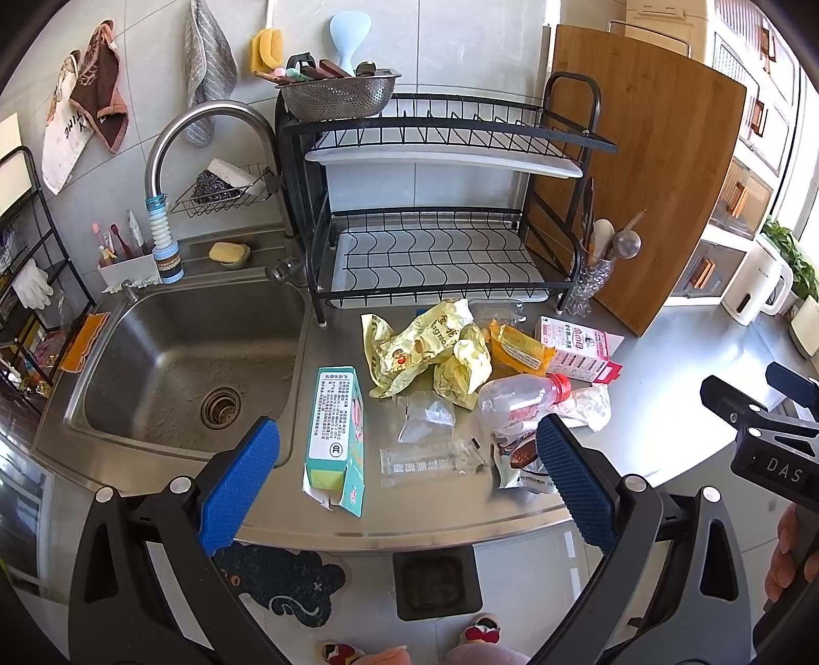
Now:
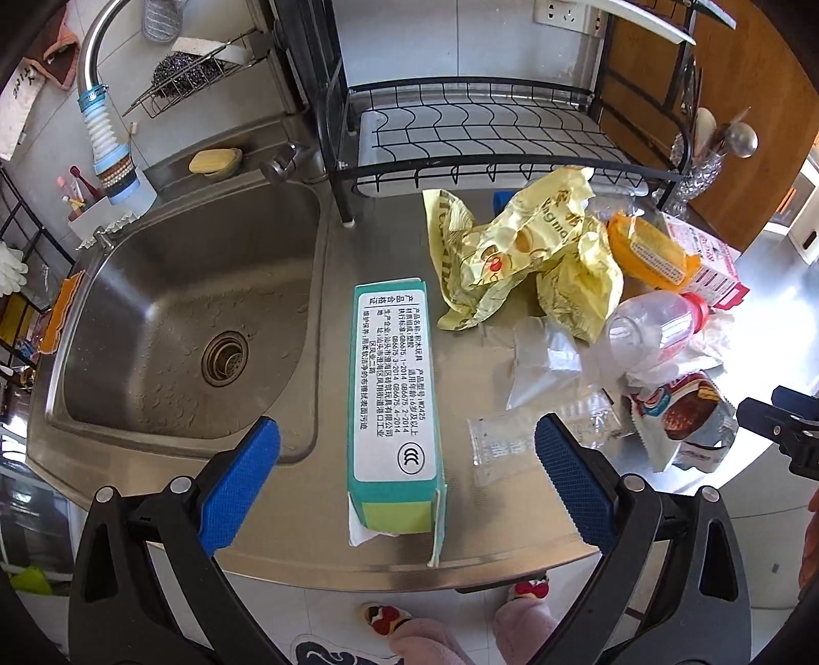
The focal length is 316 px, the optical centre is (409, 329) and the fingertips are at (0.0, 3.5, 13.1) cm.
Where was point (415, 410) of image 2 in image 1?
[340, 428]
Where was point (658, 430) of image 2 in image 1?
[507, 463]
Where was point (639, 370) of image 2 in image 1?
[498, 427]
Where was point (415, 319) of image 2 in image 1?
[347, 388]
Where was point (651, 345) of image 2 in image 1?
[500, 410]
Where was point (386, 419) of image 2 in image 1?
[326, 431]
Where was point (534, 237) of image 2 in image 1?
[425, 344]
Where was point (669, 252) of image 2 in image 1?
[531, 347]
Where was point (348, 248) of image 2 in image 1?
[321, 340]
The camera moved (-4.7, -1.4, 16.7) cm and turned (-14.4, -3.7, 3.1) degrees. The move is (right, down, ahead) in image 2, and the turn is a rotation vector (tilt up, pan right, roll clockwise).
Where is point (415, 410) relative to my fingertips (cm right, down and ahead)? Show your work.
Same point in image 1: (340, 428)
Lens distortion: too large to triangulate
Estimated depth: about 14.3 cm
Right of the camera = (x - centre x) * depth / focal length = (415 - 409) * 14.3 / 316 = 0.3 cm
Down from the camera = (y - centre y) * depth / focal length = (410 - 329) * 14.3 / 316 = 3.7 cm
Offset = (right, down, depth) - fingertips = (0.3, 3.7, 14.3) - (0.0, 3.5, 13.1) = (0.3, 0.2, 1.2) cm
Between the fingers? maybe
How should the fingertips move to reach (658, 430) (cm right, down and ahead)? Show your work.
Same point in image 1: (507, 463)
Lens distortion: too large to triangulate
Estimated depth: about 17.0 cm
Right of the camera: about 18.3 cm
Down from the camera: about 7.4 cm
Offset = (right, down, depth) - fingertips = (18.3, 7.4, 17.0) - (0.0, 3.5, 13.1) = (18.3, 3.9, 3.9) cm
Between the fingers? no
